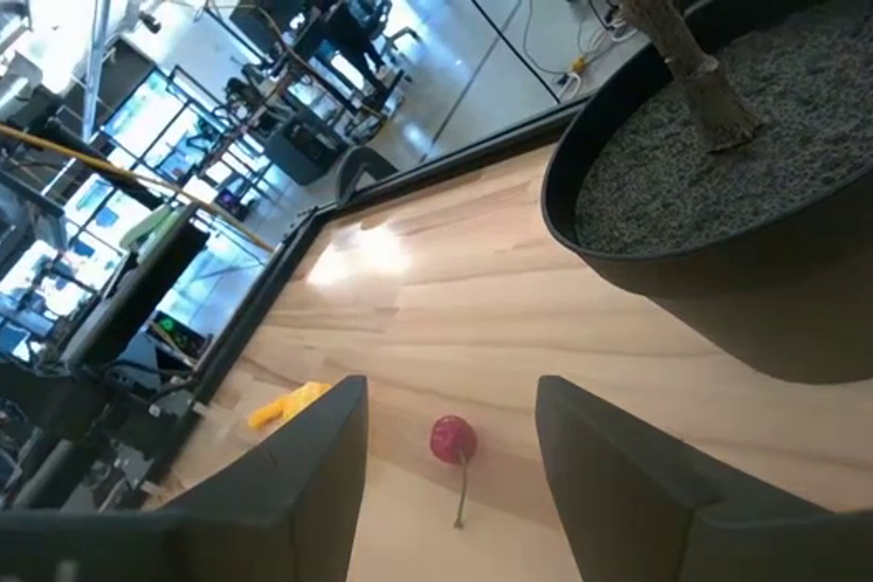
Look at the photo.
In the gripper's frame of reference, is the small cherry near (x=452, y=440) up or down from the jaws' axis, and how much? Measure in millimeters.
116 down
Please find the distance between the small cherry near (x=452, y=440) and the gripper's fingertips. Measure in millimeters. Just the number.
188
